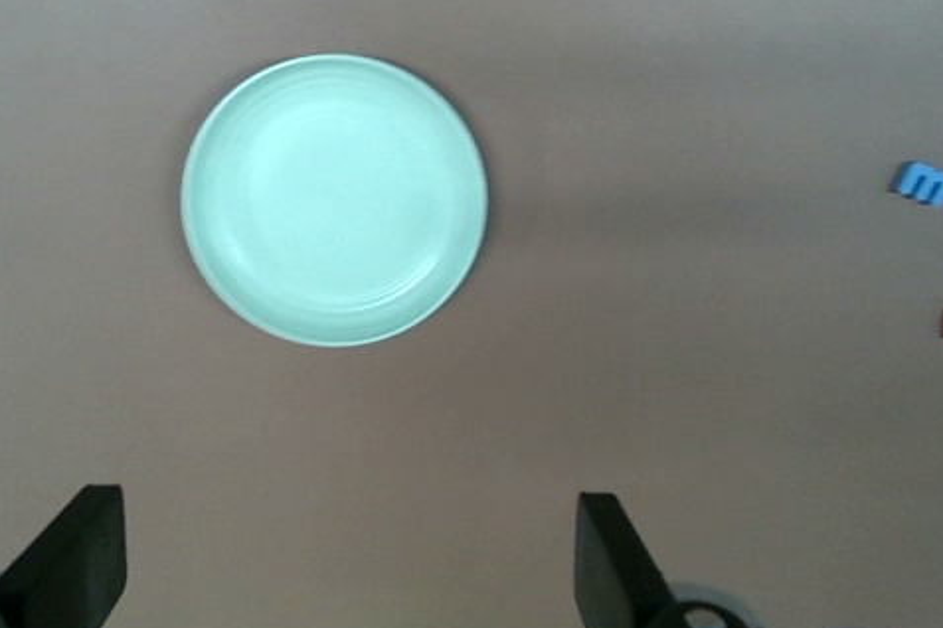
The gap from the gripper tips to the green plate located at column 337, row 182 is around 38.0 cm.
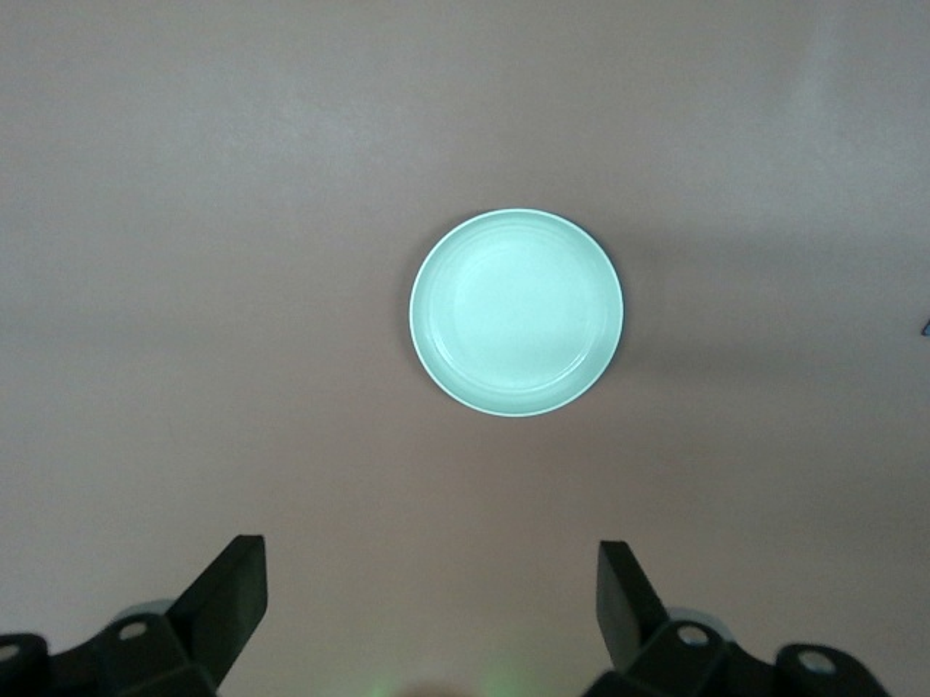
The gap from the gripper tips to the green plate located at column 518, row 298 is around 40.5 cm.
